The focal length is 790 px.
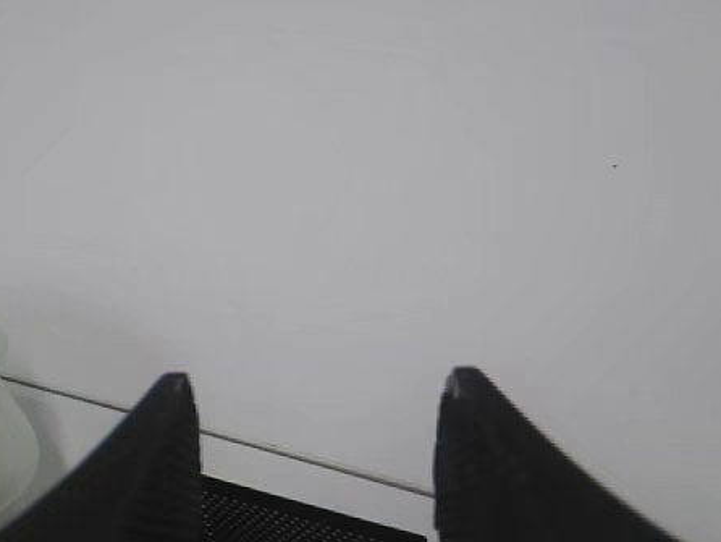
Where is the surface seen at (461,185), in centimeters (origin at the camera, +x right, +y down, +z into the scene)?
(6.3, -5.4, 49.9)

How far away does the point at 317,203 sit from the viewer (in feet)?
1.604

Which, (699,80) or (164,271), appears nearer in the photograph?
(164,271)

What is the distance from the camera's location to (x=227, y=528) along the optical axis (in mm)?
244

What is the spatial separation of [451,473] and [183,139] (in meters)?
0.463

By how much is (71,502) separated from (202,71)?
557mm

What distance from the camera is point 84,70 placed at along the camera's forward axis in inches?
23.96

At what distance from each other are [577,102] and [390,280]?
0.219 meters

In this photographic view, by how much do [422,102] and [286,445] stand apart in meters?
0.293

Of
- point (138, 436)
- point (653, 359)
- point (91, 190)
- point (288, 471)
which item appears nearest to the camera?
point (138, 436)

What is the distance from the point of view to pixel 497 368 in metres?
0.398

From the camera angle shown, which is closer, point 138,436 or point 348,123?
point 138,436

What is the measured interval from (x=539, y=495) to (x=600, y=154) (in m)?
0.464

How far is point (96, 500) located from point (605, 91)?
54.8 cm

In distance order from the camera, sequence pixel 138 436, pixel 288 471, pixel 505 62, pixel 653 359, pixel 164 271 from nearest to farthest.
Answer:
pixel 138 436 → pixel 288 471 → pixel 653 359 → pixel 164 271 → pixel 505 62

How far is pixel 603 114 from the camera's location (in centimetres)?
55.0

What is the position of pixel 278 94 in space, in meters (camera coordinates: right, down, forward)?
(-0.060, -0.130, 0.578)

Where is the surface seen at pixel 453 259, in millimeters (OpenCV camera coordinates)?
(52, -7, 451)

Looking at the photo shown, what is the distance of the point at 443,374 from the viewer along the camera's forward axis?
395mm

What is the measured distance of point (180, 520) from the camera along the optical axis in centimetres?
10.4

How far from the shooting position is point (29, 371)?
1.317ft

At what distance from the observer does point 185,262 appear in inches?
17.86

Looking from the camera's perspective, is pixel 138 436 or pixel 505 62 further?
pixel 505 62
